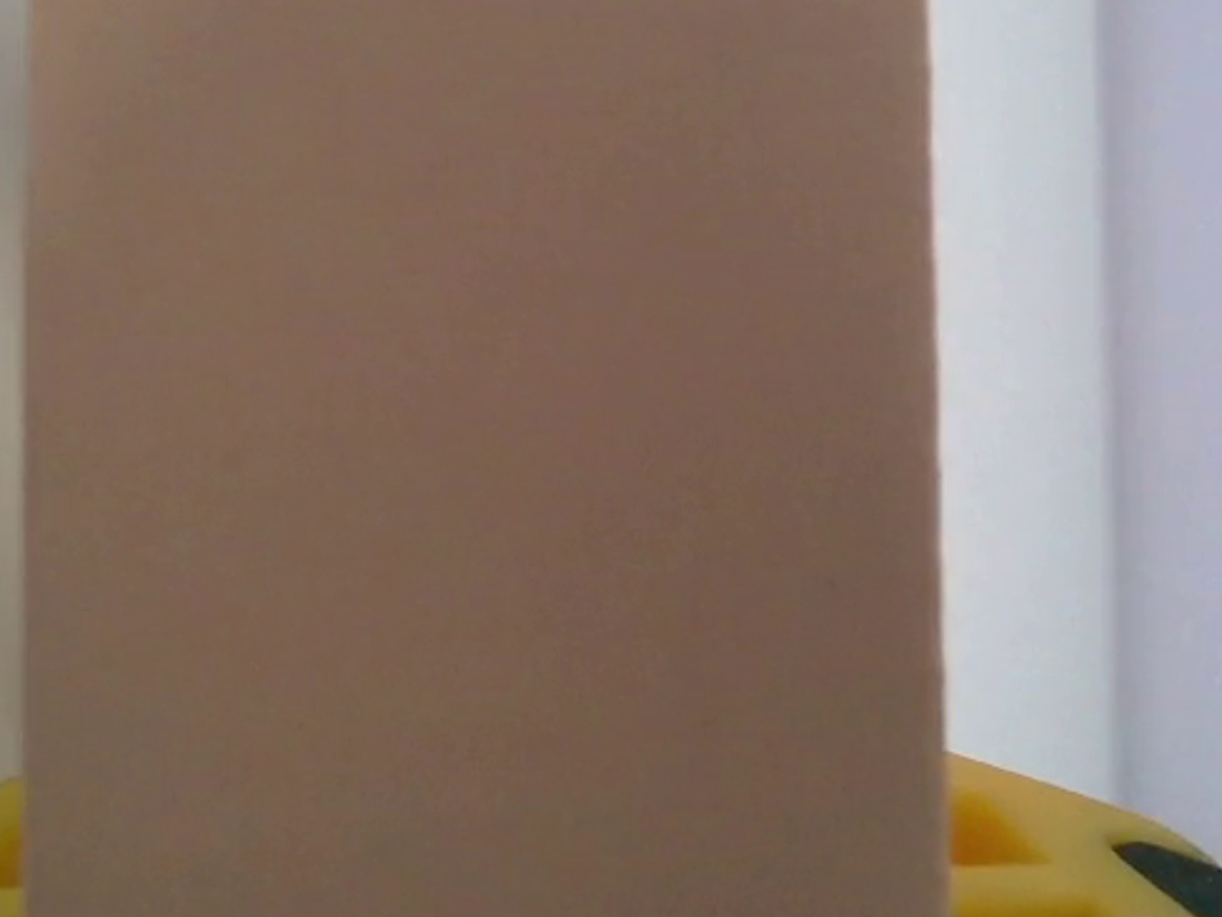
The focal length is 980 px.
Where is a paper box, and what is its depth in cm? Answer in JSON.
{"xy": [482, 347], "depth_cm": 5.1}
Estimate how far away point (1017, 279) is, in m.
0.35
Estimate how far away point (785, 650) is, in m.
0.05
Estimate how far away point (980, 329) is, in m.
0.33
